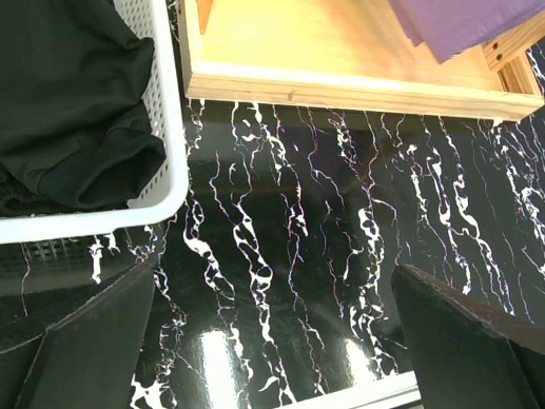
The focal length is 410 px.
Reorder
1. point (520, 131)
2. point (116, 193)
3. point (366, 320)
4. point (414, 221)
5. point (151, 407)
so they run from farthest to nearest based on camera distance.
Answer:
1. point (520, 131)
2. point (414, 221)
3. point (366, 320)
4. point (151, 407)
5. point (116, 193)

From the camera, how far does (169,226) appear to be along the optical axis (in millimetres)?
438

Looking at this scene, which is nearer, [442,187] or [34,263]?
[34,263]

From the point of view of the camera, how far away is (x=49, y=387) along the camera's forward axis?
80mm

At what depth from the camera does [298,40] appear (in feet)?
1.920

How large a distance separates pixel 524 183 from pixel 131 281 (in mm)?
694

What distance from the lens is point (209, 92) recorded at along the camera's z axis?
494 millimetres

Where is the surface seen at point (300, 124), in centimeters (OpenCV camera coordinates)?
(3.8, -10.4, 54.2)

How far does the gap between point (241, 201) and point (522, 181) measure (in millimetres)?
473

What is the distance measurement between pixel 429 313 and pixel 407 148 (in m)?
0.514

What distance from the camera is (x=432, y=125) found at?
625 mm

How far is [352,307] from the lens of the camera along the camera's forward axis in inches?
18.72

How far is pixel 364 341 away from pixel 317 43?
1.352 feet

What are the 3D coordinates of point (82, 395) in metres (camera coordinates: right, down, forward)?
(-0.043, 0.044, 0.093)

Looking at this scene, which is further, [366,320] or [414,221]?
[414,221]

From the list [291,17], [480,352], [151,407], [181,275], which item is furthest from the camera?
[291,17]

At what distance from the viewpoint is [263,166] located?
0.501 meters

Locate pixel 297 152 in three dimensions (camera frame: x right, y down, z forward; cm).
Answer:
(3.2, -6.6, 52.5)

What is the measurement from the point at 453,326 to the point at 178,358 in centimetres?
34.9

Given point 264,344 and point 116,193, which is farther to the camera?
point 264,344

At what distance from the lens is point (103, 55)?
389 millimetres

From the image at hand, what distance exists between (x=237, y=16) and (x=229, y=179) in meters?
0.242

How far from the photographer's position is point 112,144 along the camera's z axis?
0.347 metres
